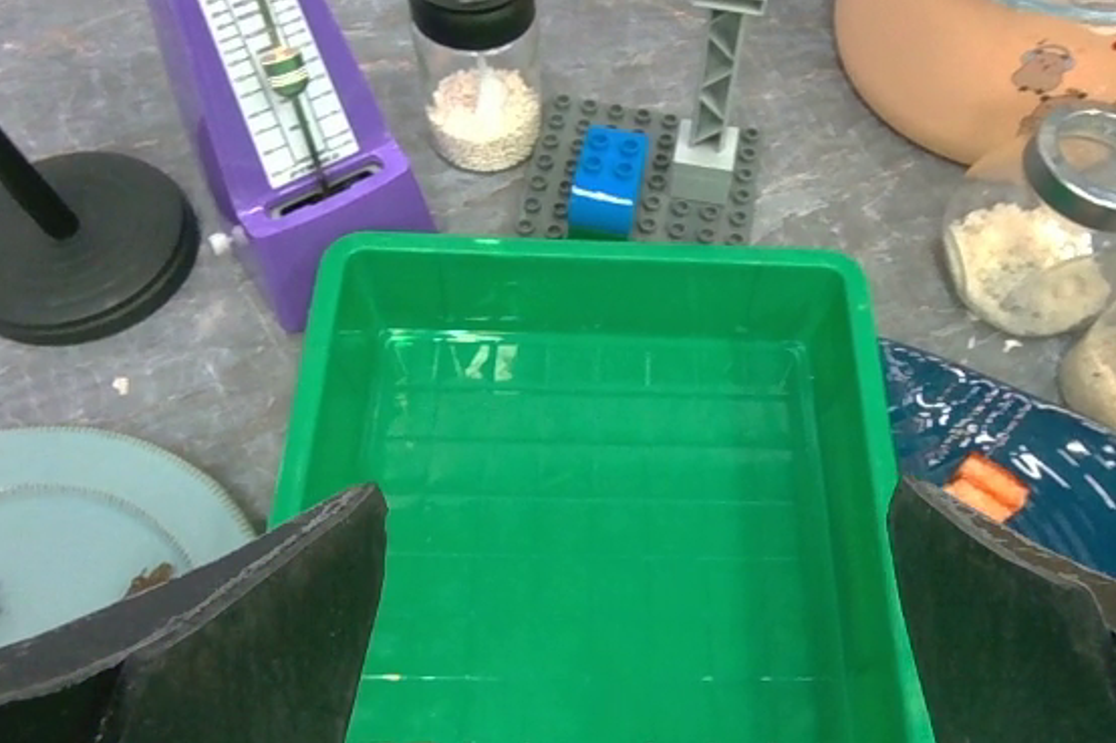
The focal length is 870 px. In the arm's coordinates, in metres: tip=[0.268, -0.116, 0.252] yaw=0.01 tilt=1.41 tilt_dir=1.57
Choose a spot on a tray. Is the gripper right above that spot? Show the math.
Tray: at (639, 711)
Where the gripper would land: (595, 739)
Gap right in the picture ≈ 0.017 m
Gap up in the picture ≈ 0.011 m
Picture right, in the arm's axes = (cos(yaw), sin(yaw)) = (cos(0.01), sin(0.01)) = (1.000, 0.010)
Picture up, in the arm's axes = (-sin(yaw), cos(yaw)) = (-0.010, 1.000)
Move = gap right · picture right + gap up · picture up = 0.017 · (1.000, 0.010) + 0.011 · (-0.010, 1.000) = (0.017, 0.011) m
Goal = tip + move = (0.268, -0.116) + (0.017, 0.011) = (0.285, -0.105) m
Distance to move = √(0.017² + 0.011²) = 0.02025 m
Lined up (within 0.02 m)? 0.02025 ≥ 0.02, so no
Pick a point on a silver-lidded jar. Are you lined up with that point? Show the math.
Silver-lidded jar: at (1054, 208)
Where the gripper would land: (595, 739)
Gap right in the picture ≈ 0.198 m
Gap up in the picture ≈ 0.215 m
Picture right, in the arm's axes = (cos(yaw), sin(yaw)) = (cos(0.01), sin(0.01)) = (1.000, 0.010)
Picture up, in the arm's axes = (-sin(yaw), cos(yaw)) = (-0.010, 1.000)
Move = gap right · picture right + gap up · picture up = 0.198 · (1.000, 0.010) + 0.215 · (-0.010, 1.000) = (0.196, 0.217) m
Goal = tip + move = (0.268, -0.116) + (0.196, 0.217) = (0.464, 0.101) m
Distance to move = √(0.196² + 0.217²) = 0.292 m
Lined up (within 0.02 m)? 0.292 ≥ 0.02, so no
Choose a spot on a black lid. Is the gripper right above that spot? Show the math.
Black lid: at (474, 1)
Where the gripper would land: (595, 739)
Gap right in the picture ≈ -0.071 m
Gap up in the picture ≈ 0.306 m
Picture right, in the arm's axes = (cos(yaw), sin(yaw)) = (cos(0.01), sin(0.01)) = (1.000, 0.010)
Picture up, in the arm's axes = (-sin(yaw), cos(yaw)) = (-0.010, 1.000)
Move = gap right · picture right + gap up · picture up = -0.071 · (1.000, 0.010) + 0.306 · (-0.010, 1.000) = (-0.074, 0.305) m
Goal = tip + move = (0.268, -0.116) + (-0.074, 0.305) = (0.194, 0.189) m
Distance to move = √((-0.074)² + 0.305²) = 0.314 m
Lined up (within 0.02 m)? 0.314 ≥ 0.02, so no
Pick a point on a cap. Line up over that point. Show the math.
Cap: at (1102, 164)
Where the gripper would land: (595, 739)
Gap right in the picture ≈ 0.219 m
Gap up in the picture ≈ 0.231 m
Picture right, in the arm's axes = (cos(yaw), sin(yaw)) = (cos(0.01), sin(0.01)) = (1.000, 0.010)
Picture up, in the arm's axes = (-sin(yaw), cos(yaw)) = (-0.010, 1.000)
Move = gap right · picture right + gap up · picture up = 0.219 · (1.000, 0.010) + 0.231 · (-0.010, 1.000) = (0.217, 0.233) m
Goal = tip + move = (0.268, -0.116) + (0.217, 0.233) = (0.485, 0.117) m
Distance to move = √(0.217² + 0.233²) = 0.318 m
Lined up before the move (within 0.02 m)? 0.318 ≥ 0.02, so no
